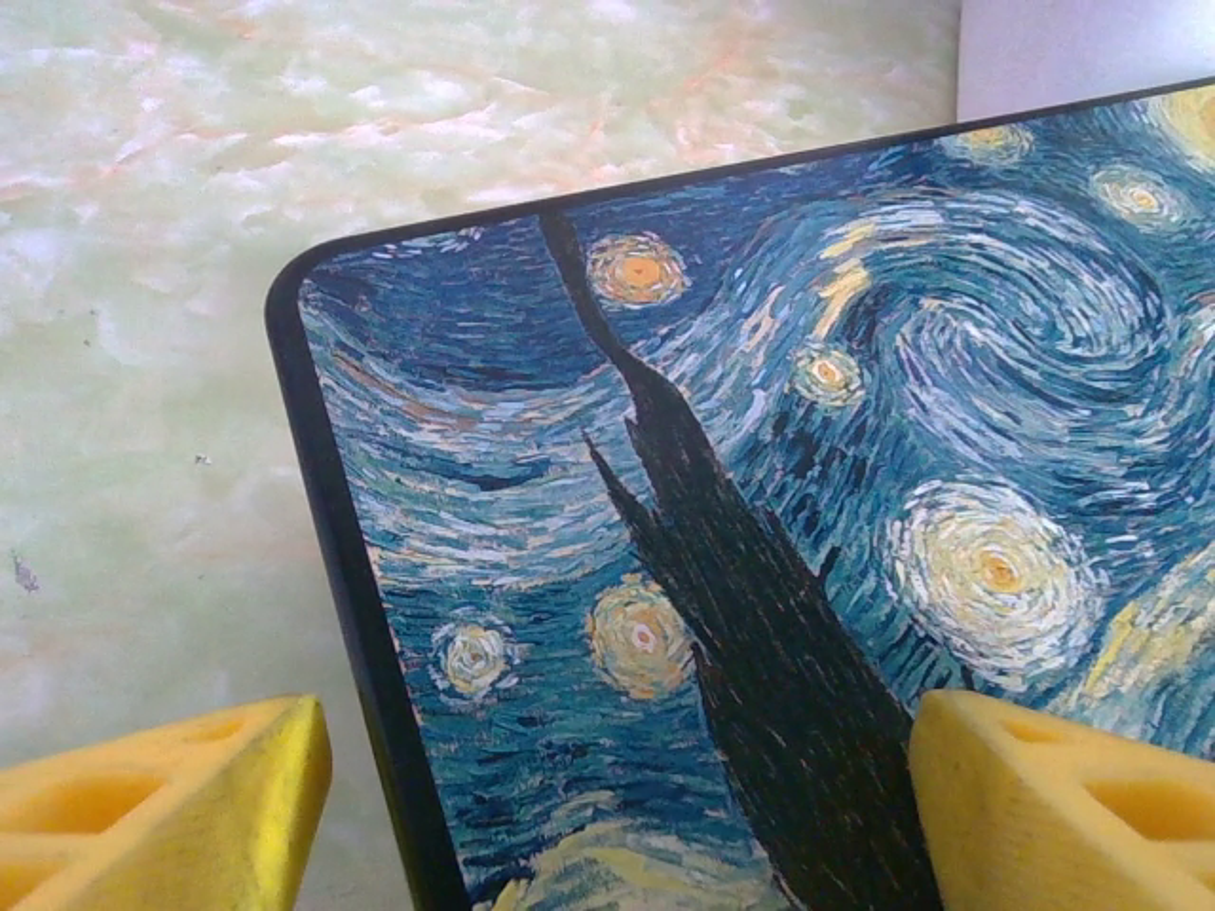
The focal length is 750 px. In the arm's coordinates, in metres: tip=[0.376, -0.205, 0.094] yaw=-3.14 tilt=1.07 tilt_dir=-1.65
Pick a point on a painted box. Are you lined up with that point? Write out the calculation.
Painted box: pixel (762, 473)
Where the gripper would land, going straight down: (616, 688)
Offset right in the picture ≈ 0.021 m
Offset up in the picture ≈ 0.031 m
Picture right, in the arm's axes = (cos(yaw), sin(yaw)) = (cos(-3.14), sin(-3.14)) = (-1.000, -0.002)
Picture up, in the arm's axes = (-sin(yaw), cos(yaw)) = (0.002, -1.000)
Move = offset right × picture right + offset up × picture up = 0.021 × (-1.000, -0.002) + 0.031 × (0.002, -1.000) = (-0.021, -0.031) m
Target = tip + move = (0.376, -0.205) + (-0.021, -0.031) = (0.355, -0.236) m
Distance to move = √((-0.021)² + (-0.031)²) = 0.037 m
Lined up (within 0.02 m)? 0.037 ≥ 0.02, so no
